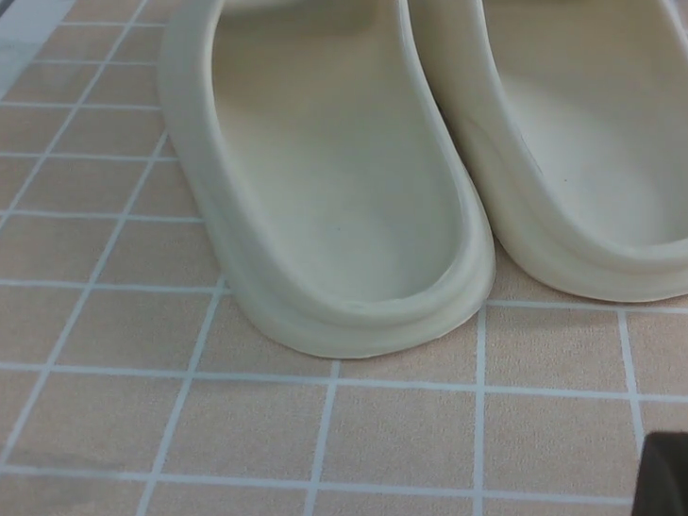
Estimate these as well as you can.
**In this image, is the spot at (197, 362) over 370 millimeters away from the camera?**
no

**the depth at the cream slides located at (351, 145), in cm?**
34.0 centimeters

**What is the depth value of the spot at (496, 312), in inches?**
11.7 inches

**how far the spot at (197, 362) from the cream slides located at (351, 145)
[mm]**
109 millimeters

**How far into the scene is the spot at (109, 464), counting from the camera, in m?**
0.260 meters

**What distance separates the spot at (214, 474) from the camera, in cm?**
25.5 centimeters

